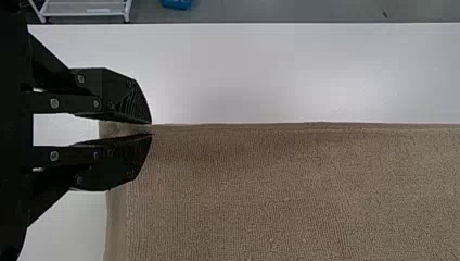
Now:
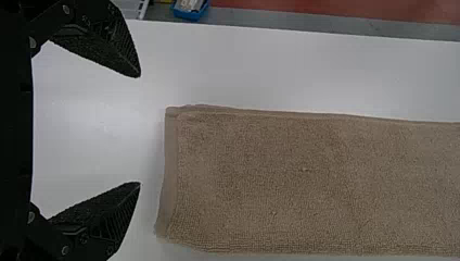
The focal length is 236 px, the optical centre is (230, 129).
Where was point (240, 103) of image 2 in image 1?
[212, 119]
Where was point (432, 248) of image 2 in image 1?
out of view
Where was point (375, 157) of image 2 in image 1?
[371, 176]
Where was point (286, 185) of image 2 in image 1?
[265, 221]
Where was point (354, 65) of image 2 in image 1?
[346, 61]
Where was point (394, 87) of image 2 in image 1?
[393, 85]
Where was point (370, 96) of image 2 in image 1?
[365, 98]
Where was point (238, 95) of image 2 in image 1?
[209, 108]
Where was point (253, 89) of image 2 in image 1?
[227, 100]
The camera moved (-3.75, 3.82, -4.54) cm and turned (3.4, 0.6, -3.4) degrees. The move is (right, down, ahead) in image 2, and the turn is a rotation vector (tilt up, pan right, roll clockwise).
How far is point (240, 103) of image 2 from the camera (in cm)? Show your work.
Same point in image 1: (212, 119)
Lens distortion: small
Corrected for the turn = (212, 119) rotated by (-3.4, -0.6, 3.4) degrees = (210, 132)
Disparity in x = 210 - 240 = -30 px
Pixels from centre = 210 - 230 = -20 px
Depth = (focal length * move right - pixels from centre * move ahead) / disparity = (236 * (-3.75) - (-20) * (-4.54)) / (-30) = (-885 - 90.8) / (-30) = -975.8 / (-30) = 32.5 cm
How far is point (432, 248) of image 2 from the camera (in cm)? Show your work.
Same point in image 1: out of view, so can't triangulate
Estimated depth ≈ 22.9 cm
